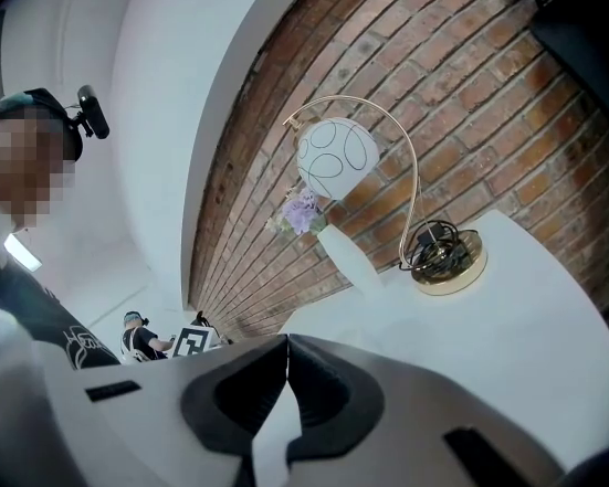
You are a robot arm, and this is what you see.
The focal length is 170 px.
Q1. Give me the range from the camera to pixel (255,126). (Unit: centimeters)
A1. It's 46.5 cm away.

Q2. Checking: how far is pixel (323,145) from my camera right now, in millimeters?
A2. 218 mm from the camera.

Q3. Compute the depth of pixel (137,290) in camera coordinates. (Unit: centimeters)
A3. Approximately 186.6 cm.

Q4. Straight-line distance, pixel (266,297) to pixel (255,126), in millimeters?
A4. Straight line: 793 mm.

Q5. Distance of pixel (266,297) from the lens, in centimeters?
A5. Close to 87.2 cm.

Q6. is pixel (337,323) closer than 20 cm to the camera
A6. Nope

